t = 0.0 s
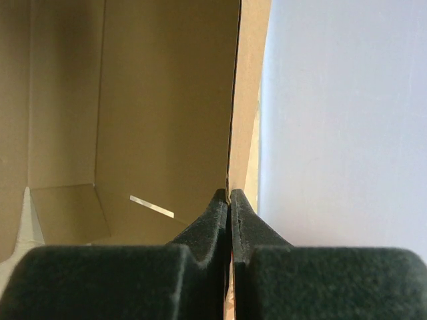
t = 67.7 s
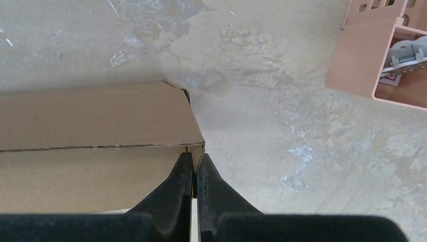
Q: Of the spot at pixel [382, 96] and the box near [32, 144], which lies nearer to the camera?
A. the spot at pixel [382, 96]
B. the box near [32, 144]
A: B
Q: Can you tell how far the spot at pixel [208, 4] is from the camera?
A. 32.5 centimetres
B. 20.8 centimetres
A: A
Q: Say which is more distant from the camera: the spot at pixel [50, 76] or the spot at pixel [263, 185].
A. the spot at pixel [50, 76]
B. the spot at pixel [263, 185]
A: B
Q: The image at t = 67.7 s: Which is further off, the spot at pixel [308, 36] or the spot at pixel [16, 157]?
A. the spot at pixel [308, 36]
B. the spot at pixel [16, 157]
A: A
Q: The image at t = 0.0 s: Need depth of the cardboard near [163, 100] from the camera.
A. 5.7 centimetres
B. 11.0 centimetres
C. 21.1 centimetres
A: C
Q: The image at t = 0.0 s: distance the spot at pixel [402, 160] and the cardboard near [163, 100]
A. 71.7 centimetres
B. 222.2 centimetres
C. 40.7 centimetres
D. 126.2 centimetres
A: C
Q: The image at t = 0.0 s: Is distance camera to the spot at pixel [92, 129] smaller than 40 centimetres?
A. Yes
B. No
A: A
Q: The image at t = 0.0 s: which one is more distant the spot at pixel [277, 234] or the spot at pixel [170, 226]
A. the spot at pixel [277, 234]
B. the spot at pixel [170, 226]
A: B
